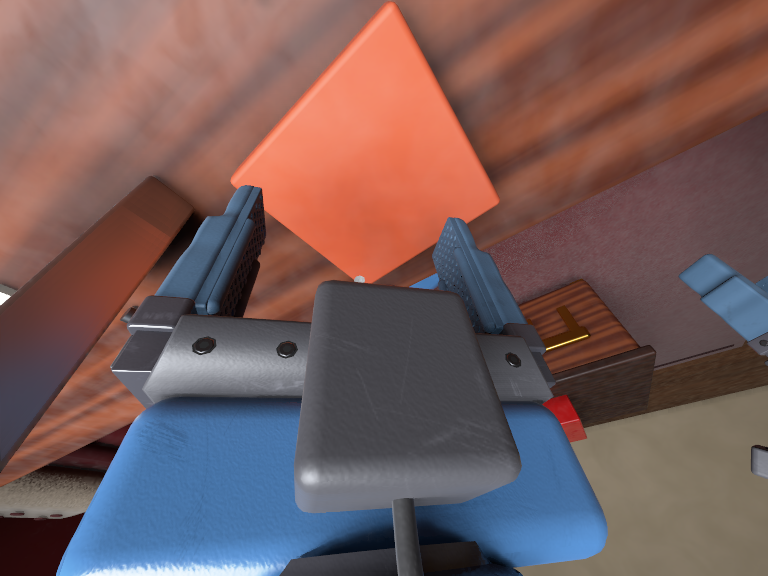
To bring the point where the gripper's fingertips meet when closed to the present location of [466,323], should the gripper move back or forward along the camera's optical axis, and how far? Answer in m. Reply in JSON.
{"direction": "back", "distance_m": 0.099}

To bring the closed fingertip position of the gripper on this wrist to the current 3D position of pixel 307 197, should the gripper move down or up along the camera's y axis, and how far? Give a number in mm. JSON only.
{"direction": "up", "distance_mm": 30}

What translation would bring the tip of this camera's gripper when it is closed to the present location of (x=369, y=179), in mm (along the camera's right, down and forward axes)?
(4, -40, 40)

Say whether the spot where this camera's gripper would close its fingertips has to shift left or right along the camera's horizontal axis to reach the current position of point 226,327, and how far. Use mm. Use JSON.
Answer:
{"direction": "left", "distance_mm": 23}

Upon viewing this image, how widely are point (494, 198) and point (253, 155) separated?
0.556 ft

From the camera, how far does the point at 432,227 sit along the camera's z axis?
226 millimetres

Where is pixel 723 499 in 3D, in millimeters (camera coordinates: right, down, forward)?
(3111, 1938, 2587)

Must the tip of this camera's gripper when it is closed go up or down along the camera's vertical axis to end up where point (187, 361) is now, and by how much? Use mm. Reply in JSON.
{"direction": "down", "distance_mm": 50}

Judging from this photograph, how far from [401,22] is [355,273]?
169mm

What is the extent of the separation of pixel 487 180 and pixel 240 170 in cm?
16.8

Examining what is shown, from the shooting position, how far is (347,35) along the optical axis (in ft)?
0.514

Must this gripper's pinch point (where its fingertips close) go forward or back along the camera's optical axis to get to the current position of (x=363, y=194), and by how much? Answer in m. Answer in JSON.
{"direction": "forward", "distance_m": 0.047}

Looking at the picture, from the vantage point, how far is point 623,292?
1541 mm

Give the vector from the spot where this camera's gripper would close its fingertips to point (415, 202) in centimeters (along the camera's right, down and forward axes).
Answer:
(3.8, -2.9, 5.5)

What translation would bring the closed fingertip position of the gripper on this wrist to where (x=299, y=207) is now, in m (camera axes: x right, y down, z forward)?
(-0.047, -0.024, 0.051)

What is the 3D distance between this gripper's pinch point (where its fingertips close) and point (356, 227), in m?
0.068

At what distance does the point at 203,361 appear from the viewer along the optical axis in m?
0.061

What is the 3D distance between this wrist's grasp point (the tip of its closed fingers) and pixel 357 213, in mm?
62

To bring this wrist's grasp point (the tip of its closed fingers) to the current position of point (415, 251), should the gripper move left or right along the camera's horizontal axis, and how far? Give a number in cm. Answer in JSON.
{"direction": "right", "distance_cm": 4.1}

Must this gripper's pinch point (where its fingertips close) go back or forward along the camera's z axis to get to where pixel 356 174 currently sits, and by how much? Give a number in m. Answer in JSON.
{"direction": "forward", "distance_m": 0.037}
